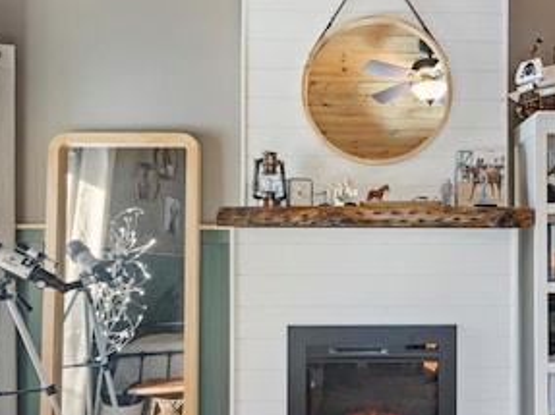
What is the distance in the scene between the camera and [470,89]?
2628mm

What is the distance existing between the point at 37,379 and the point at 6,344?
0.70ft

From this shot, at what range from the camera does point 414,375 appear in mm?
2602

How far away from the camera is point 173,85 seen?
312 cm

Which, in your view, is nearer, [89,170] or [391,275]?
[391,275]

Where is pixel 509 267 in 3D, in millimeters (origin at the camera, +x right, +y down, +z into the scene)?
(995, 256, 2544)

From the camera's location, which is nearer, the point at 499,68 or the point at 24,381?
the point at 499,68

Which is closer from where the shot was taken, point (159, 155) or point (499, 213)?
point (499, 213)

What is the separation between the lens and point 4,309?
314 centimetres

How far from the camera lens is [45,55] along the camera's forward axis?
322 centimetres

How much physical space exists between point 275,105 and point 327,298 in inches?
33.8

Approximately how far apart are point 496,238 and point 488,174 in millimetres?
278

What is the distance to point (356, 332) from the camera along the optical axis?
261 cm

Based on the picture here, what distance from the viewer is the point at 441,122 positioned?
8.61 ft

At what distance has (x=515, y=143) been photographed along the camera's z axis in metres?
2.80

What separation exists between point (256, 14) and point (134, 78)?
2.36 ft

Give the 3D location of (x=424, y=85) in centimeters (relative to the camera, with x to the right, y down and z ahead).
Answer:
(64, -52, 266)

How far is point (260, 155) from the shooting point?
2.76 meters

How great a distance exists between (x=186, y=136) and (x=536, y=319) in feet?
5.80

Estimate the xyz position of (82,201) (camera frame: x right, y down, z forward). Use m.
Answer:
(-0.88, -0.02, 3.13)

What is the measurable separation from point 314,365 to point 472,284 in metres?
0.76
